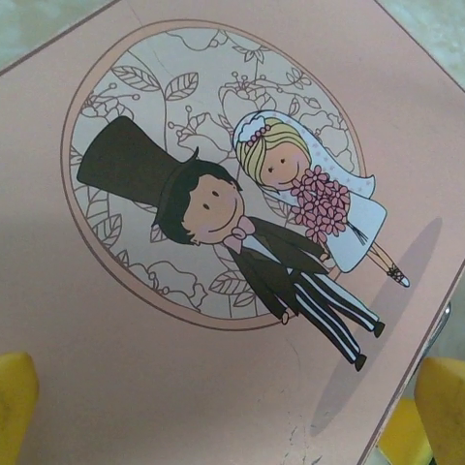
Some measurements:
**Question:** Identify whether the spot @ (65,320) is left or right of the gripper in the image.
**Answer:** Left, I think.

**Question:** Tool frame: the spot @ (65,320)'s up/down offset from the tool axis?
**Answer:** The spot @ (65,320) is 0.1 cm up.

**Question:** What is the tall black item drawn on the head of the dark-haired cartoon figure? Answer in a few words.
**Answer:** A top hat

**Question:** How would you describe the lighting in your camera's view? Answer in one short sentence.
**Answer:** The lighting is soft and rather dim, without harsh glare on the printed picture.

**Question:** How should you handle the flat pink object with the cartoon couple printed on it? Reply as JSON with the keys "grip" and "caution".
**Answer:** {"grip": "hold it by opposite edges with gentle, even force", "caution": "avoid scraping or denting the printed surface"}

**Question:** Looking down the gripper's axis, how far ahead of the tips is the spot @ (65,320)?
**Answer:** I'd say 2.0 cm.

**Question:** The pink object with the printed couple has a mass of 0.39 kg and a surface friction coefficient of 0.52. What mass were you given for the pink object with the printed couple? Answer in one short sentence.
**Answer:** The pink object's mass is given as 0.39 kg.

